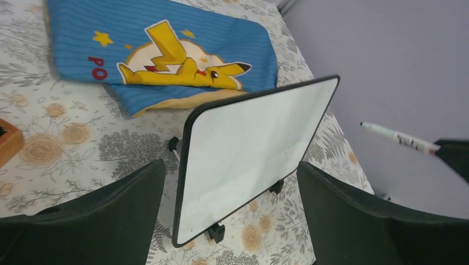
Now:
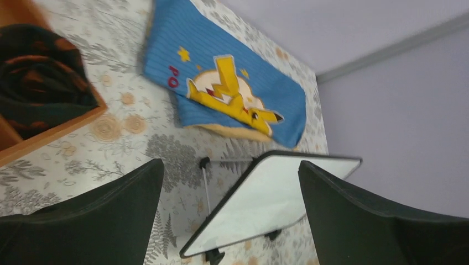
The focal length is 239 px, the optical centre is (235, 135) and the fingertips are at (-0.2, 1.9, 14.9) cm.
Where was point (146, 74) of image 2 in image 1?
[62, 76]
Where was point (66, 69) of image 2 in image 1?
out of view
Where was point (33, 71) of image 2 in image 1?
out of view
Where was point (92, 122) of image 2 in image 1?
[21, 150]
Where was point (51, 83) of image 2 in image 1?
out of view
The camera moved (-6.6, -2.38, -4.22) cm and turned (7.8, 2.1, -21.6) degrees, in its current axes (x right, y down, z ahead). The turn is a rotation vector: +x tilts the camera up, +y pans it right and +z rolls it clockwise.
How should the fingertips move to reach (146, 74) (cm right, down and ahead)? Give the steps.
In image 1: (62, 76)
Lens distortion: small
Corrected for the turn = (62, 76) rotated by (-7.8, -2.1, 21.6) degrees = (84, 48)
Disparity in x = 84 - 146 = -62 px
Pixels from centre = 84 - 235 = -151 px
Depth = (focal length · move right - pixels from centre · move ahead) / disparity = (239 · (-6.6) - (-151) · (-4.22)) / (-62) = (-1577.4 - 637.22) / (-62) = -2214.62 / (-62) = 35.7 cm
Right of the camera ≈ -13.5 cm
Down from the camera ≈ -9.2 cm
From the fingertips = (right, down, depth) - fingertips = (-13.5, -9.2, 35.7) - (-0.2, 1.9, 14.9) = (-13.3, -11.1, 20.8) cm
Between the fingers? no
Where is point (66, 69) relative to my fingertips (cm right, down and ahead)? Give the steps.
In image 1: out of view, so can't triangulate
Estimated depth ≈ 24.0 cm
Right of the camera ≈ -17.3 cm
Down from the camera ≈ -6.7 cm
From the fingertips = (right, down, depth) - fingertips = (-17.3, -6.7, 24.0) - (-0.2, 1.9, 14.9) = (-17.1, -8.6, 9.1) cm
Between the fingers? no
